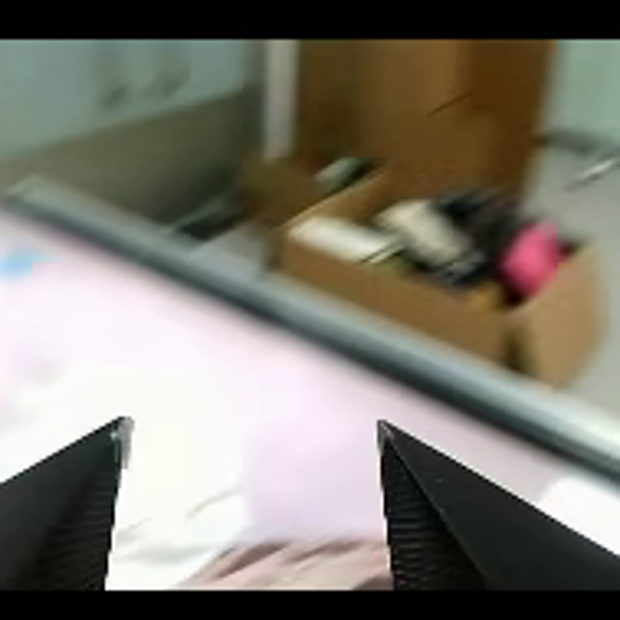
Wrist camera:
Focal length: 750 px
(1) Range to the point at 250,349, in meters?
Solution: Depth: 0.931 m.
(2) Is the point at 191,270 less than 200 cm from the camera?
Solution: yep
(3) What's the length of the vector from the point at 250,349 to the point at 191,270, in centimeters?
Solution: I'd say 19.2 cm.
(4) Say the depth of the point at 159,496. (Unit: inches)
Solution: 28.0 in, roughly.
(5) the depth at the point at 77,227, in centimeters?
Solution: The depth is 117.1 cm.
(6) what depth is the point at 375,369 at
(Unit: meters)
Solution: Depth: 0.926 m.
